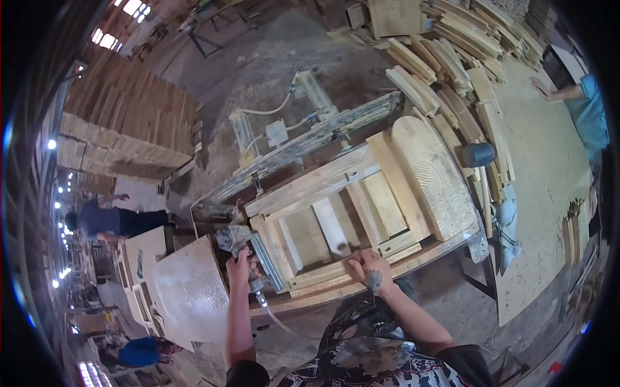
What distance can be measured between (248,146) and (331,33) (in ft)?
6.119

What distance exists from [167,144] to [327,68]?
5.625 ft

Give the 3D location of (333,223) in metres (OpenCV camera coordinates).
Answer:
(0.073, 0.096, 0.662)

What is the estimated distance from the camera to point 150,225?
1.756 meters

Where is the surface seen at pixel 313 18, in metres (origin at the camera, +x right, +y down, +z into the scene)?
(0.024, -2.224, 1.759)

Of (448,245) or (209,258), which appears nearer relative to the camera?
(448,245)

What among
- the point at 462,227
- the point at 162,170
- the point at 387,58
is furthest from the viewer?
the point at 162,170

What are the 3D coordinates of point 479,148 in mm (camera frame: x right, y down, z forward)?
(462, -128, 390)

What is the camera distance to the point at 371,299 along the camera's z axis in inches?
21.08

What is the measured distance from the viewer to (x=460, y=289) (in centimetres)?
101.3

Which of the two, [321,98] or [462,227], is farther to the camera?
[321,98]

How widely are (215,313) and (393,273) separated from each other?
0.691 metres

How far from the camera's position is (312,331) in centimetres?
137.6

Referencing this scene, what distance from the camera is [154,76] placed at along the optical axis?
4.450 feet

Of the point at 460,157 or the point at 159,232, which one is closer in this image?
the point at 460,157

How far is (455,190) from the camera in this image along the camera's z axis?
0.471m

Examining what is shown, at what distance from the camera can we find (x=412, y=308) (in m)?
0.365

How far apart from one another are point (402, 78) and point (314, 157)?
1.016 metres

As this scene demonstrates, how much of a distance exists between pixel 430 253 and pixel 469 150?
31.4 centimetres

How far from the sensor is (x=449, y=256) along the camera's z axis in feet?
3.430

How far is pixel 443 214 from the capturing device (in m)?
0.477

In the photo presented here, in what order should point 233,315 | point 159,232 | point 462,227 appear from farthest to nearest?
1. point 159,232
2. point 462,227
3. point 233,315

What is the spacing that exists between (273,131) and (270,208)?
28.5 cm
